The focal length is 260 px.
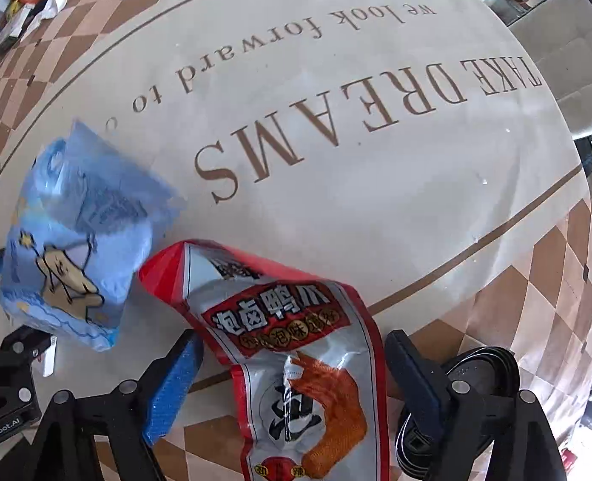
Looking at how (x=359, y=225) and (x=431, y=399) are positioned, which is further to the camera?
(x=359, y=225)

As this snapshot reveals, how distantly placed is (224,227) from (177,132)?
0.183 feet

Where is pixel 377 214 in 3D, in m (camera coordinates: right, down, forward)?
(0.037, -0.012, 0.117)

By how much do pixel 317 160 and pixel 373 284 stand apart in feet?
0.210

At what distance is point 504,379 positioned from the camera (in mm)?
112

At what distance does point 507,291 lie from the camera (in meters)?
0.120

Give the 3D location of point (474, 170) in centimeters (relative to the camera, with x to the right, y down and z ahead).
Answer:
(9.8, -4.1, 11.7)

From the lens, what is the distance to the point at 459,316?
0.121 m

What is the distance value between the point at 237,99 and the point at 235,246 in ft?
0.241

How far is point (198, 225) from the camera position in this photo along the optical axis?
0.119 metres

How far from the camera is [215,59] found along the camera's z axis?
11.3 centimetres

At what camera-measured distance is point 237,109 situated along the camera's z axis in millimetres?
116

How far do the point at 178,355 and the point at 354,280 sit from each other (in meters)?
0.083

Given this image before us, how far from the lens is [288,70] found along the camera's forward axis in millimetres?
114

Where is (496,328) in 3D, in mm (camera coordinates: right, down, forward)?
(124, 52, 120)

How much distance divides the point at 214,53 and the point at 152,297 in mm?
136

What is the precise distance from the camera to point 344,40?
114 mm

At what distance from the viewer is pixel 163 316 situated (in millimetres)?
118

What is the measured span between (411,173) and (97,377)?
0.721ft

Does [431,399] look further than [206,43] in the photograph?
No

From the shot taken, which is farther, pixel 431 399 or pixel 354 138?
pixel 354 138
